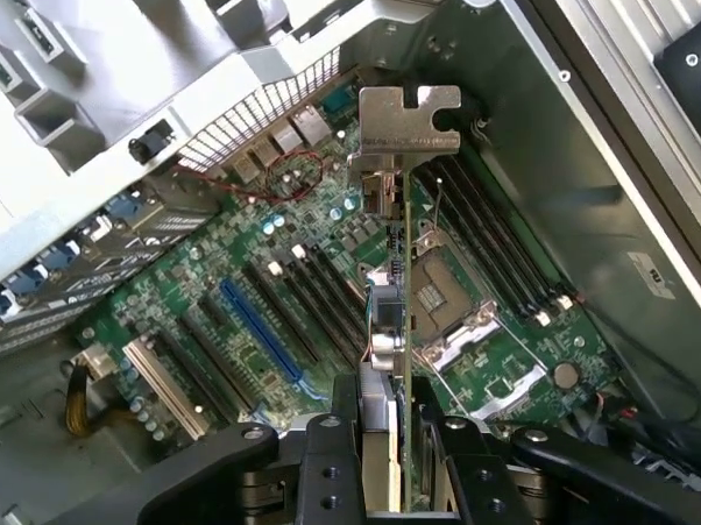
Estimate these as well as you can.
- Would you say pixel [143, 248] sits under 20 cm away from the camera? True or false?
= false
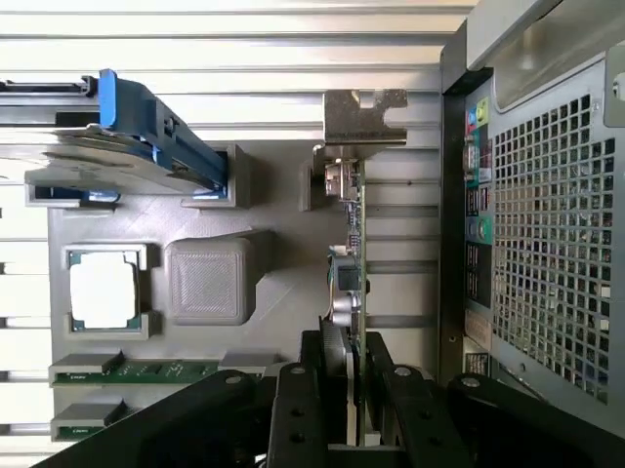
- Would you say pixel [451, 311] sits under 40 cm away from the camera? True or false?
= true
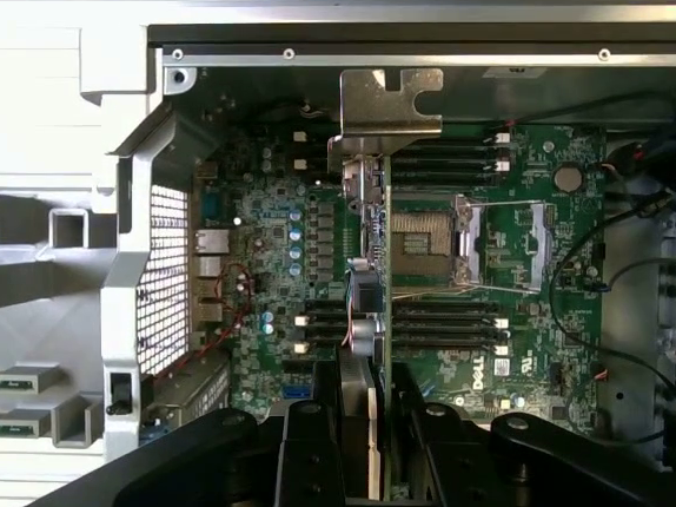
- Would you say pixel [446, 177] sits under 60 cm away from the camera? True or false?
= true
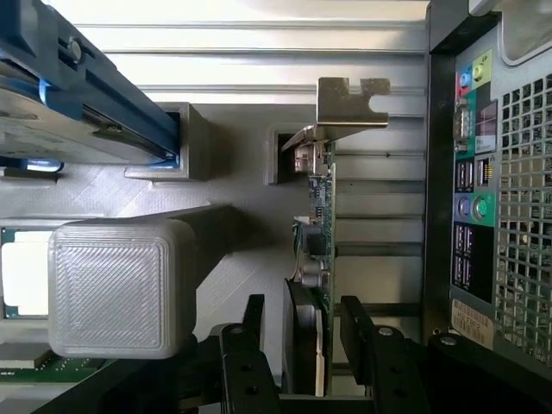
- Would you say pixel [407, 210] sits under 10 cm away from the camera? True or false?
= false
